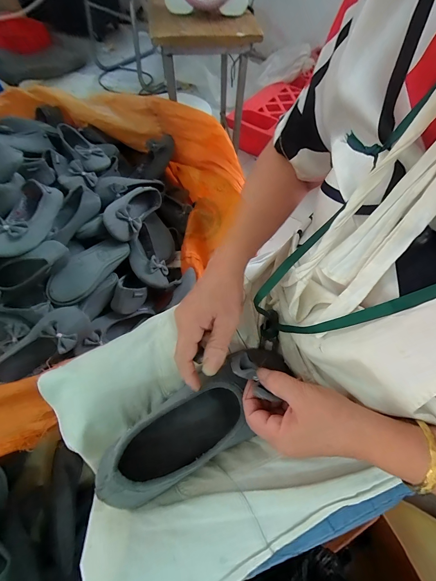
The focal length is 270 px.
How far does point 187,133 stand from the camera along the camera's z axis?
0.875 metres

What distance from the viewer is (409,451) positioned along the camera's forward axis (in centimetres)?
22.6

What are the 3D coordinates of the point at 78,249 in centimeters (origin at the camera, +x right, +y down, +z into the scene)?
(-37.4, -10.9, 73.1)

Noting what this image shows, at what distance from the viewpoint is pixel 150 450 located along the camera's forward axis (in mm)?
299

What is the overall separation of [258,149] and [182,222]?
25.68 inches

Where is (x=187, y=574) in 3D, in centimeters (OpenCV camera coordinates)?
(-2.8, 25.8, 24.8)

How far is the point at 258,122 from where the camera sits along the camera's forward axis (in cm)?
121.1

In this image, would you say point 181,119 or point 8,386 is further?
point 181,119

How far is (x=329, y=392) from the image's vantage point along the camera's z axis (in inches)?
10.33

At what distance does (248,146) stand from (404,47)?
3.982 ft

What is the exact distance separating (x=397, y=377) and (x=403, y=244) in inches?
3.45

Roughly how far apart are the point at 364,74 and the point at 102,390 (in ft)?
1.267

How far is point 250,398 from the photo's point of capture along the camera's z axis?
0.295m

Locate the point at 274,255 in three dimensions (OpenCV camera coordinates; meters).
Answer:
(0.087, -0.053, 0.421)

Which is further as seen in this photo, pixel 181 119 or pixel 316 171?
pixel 181 119

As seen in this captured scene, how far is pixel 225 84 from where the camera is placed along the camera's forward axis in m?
1.080

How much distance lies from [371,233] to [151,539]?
330mm

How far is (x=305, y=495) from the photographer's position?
27.5cm

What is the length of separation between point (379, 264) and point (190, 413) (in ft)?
0.832

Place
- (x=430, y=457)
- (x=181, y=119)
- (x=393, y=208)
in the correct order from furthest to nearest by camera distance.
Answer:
(x=181, y=119) → (x=430, y=457) → (x=393, y=208)

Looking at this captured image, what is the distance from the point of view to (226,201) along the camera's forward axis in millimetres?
877

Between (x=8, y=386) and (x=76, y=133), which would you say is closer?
(x=8, y=386)

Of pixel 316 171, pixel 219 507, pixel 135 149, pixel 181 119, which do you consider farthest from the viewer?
pixel 135 149
